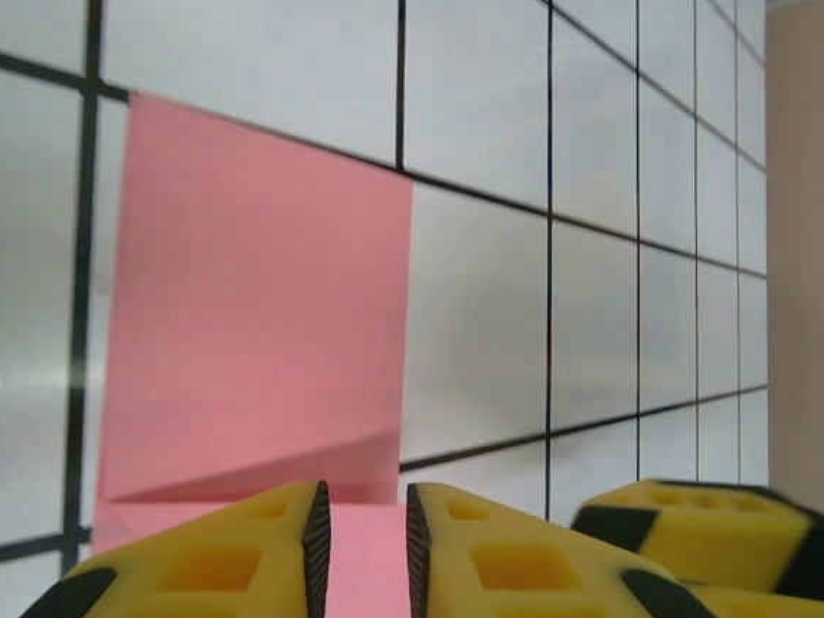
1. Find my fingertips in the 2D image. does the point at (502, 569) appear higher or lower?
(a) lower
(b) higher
a
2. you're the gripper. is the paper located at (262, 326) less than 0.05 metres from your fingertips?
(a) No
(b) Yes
a
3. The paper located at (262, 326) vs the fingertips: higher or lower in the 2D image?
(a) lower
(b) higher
b
